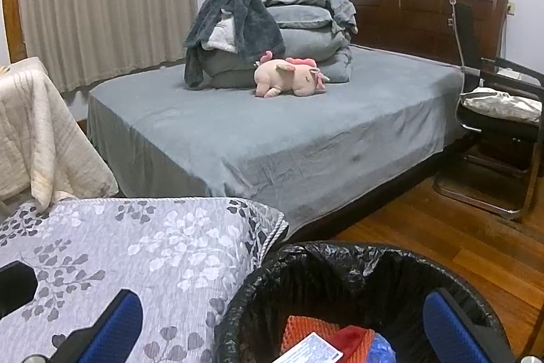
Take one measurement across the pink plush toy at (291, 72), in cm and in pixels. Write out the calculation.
Real span ≈ 27.8 cm
Edges: (254, 74), (321, 72)
Span in pixels = sqrt((321 - 254)^2 + (74 - 72)^2) = 67 px
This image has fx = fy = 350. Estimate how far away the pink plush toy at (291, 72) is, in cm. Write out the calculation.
Distance from the camera = focal length * real span / span in pixels = 350 * 27.8 / 67 = 145.2 cm
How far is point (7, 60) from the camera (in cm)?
175.0
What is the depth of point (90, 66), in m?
2.21
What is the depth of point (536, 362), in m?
0.07
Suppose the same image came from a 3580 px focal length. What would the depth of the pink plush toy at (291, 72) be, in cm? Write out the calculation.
Distance from the camera = focal length * real span / span in pixels = 3580 * 27.8 / 67 = 1485.4 cm
